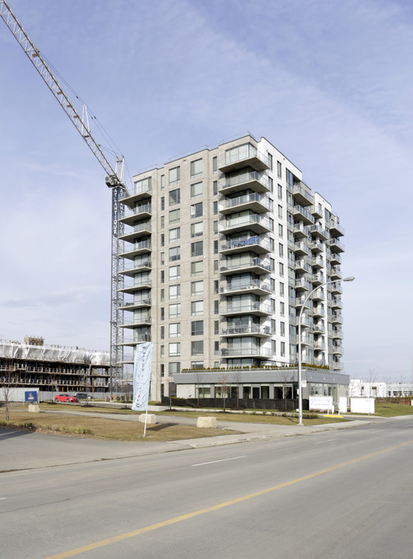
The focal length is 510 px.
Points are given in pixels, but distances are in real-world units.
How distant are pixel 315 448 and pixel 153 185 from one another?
57.7 metres

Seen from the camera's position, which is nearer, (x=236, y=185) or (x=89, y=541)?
(x=89, y=541)

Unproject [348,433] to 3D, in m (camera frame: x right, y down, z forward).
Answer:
(8.38, 9.07, 29.94)

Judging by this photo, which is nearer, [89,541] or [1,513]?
[89,541]

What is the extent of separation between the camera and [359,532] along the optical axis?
23.9 feet

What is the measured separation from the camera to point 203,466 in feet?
49.2

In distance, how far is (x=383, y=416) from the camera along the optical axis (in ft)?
175

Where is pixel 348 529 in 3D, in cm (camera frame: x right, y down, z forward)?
(208, 366, 744)

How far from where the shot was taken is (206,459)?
1711cm

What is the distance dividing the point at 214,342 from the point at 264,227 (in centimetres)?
1576

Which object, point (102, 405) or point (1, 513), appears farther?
point (102, 405)

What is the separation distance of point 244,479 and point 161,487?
7.10 feet

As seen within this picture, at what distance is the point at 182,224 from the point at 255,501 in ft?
199

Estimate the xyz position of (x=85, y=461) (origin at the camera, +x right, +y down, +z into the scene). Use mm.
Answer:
(-3973, 5953, 16641)

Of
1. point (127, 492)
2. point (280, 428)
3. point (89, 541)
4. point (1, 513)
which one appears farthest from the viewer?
point (280, 428)

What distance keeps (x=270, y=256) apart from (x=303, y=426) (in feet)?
107

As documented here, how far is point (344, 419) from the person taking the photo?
144ft

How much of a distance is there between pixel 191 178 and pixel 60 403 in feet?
115

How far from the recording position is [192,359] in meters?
65.7

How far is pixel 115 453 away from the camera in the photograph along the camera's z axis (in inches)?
743

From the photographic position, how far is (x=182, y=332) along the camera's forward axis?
67.1 m

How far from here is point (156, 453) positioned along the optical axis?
1959cm

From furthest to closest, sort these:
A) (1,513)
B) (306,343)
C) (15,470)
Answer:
(306,343), (15,470), (1,513)
